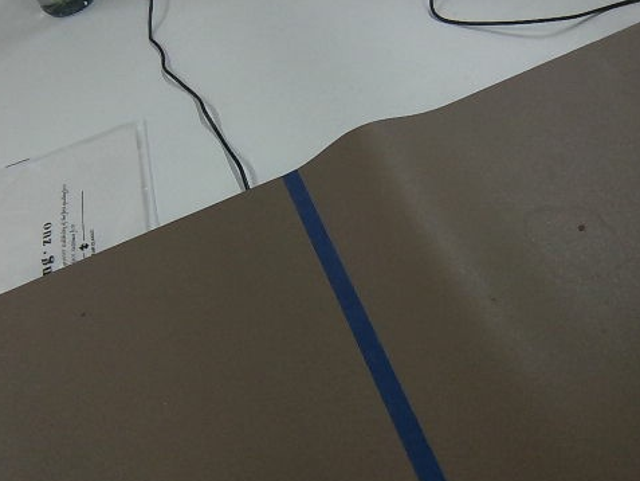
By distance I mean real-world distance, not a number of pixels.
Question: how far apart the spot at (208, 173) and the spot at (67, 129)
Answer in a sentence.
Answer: The spot at (208, 173) and the spot at (67, 129) sit about 17.8 cm from each other.

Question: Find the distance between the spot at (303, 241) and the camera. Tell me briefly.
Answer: The depth of the spot at (303, 241) is 34.1 cm.

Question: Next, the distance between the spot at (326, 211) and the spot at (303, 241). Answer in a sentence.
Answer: The actual distance between the spot at (326, 211) and the spot at (303, 241) is close to 2.2 cm.

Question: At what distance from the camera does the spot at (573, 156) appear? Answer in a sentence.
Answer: Measured from the camera, the spot at (573, 156) is 33.2 cm away.

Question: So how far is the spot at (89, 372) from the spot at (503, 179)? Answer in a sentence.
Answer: Between the spot at (89, 372) and the spot at (503, 179), the distance is 23.9 cm.

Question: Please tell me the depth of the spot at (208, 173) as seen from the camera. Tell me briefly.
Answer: The depth at the spot at (208, 173) is 54.4 cm.

